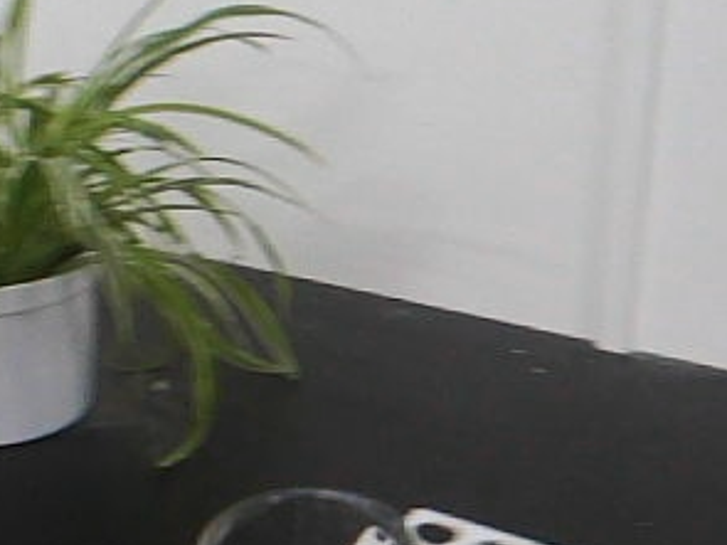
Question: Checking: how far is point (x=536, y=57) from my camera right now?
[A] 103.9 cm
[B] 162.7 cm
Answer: A

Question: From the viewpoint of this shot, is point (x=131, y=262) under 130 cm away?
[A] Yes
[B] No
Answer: A

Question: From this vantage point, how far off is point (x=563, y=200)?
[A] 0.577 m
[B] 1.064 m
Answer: B

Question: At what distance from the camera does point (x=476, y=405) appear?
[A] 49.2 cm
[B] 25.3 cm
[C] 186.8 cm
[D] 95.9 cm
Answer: D

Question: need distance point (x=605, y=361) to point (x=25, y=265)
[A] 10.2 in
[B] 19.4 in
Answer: B

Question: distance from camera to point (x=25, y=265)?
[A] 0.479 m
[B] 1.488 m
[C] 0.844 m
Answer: C

